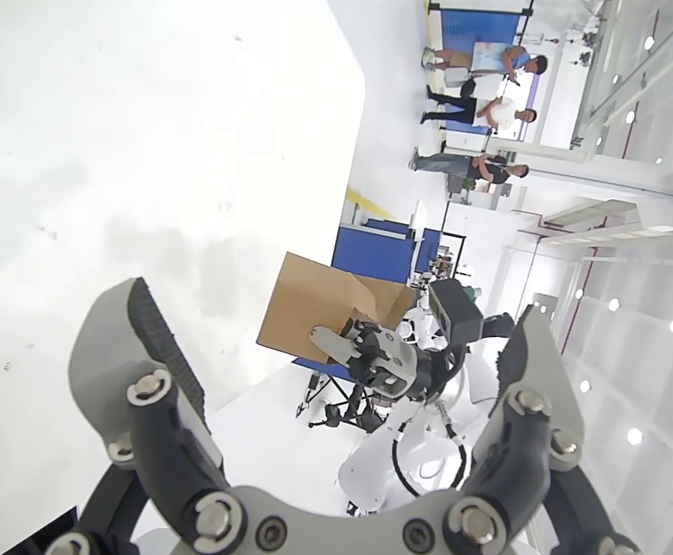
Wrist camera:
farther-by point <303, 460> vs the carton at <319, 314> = 3.10 meters
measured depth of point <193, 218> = 0.35 meters
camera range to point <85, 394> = 0.07 meters
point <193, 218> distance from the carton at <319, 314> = 0.16 meters
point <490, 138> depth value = 5.68 meters
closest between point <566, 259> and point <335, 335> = point <335, 335>
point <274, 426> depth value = 2.57 meters
